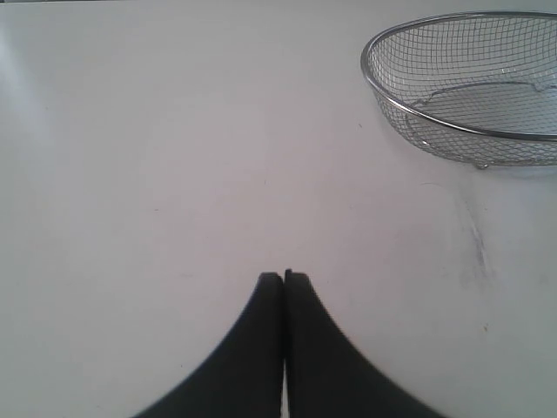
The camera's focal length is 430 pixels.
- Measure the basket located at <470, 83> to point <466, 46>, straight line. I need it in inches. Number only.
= 1.6
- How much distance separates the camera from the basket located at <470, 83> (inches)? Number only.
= 17.6
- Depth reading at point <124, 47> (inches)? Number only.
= 21.1
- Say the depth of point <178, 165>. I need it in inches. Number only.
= 14.3
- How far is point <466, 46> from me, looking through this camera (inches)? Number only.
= 17.9
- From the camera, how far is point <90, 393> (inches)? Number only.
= 8.7
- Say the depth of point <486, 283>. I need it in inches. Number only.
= 11.0
